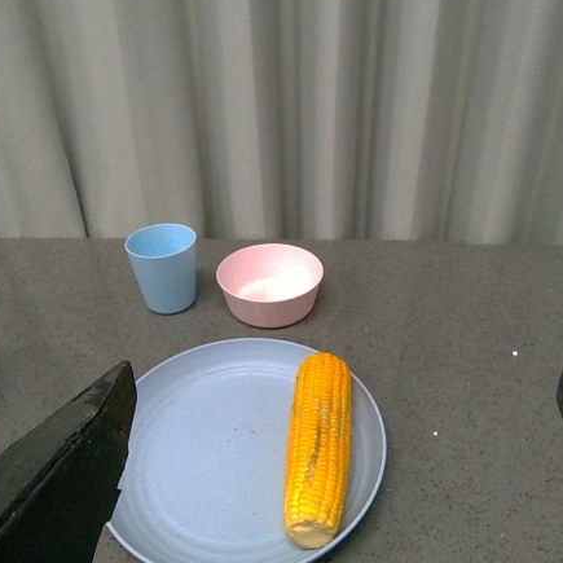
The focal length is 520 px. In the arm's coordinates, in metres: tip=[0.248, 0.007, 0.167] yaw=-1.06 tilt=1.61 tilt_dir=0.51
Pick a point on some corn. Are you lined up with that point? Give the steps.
Corn: at (317, 465)
Where the gripper would land, going straight down: below the image
Gap right in the image ~ 0.002 m
Gap up in the image ~ 0.175 m
Image right, in the arm's axes = (cos(yaw), sin(yaw)) = (cos(-1.06), sin(-1.06)) = (0.489, -0.872)
Image up, in the arm's axes = (-sin(yaw), cos(yaw)) = (0.872, 0.489)
Move = gap right * image right + gap up * image up = 0.002 * (0.489, -0.872) + 0.175 * (0.872, 0.489) = (0.154, 0.084) m
Goal = tip + move = (0.248, 0.007) + (0.154, 0.084) = (0.402, 0.091) m
Length of the move = sqrt(0.154**2 + 0.084**2) = 0.175 m
Lined up (within 0.02 m)? 0.175 >= 0.02, so no
